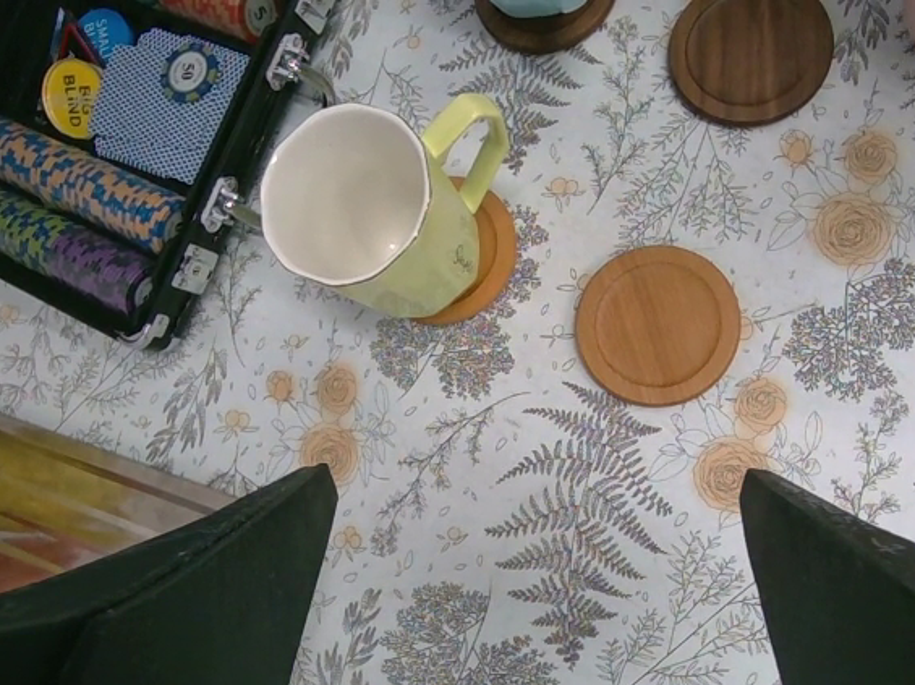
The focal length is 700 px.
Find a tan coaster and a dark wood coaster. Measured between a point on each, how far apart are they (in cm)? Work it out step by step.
Tan coaster: pixel (658, 324), depth ~ 38.5 cm
Dark wood coaster: pixel (548, 33), depth ~ 41.4 cm
Difference across the image ~ 18.8 cm
Depth difference = 41.4 - 38.5 = 2.9 cm
Distance = sqrt(difference across the image**2 + depth difference**2) = sqrt(18.8**2 + 2.9**2) = 19.0 cm
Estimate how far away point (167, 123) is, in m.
0.438
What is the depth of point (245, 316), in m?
0.447
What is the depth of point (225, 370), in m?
0.446
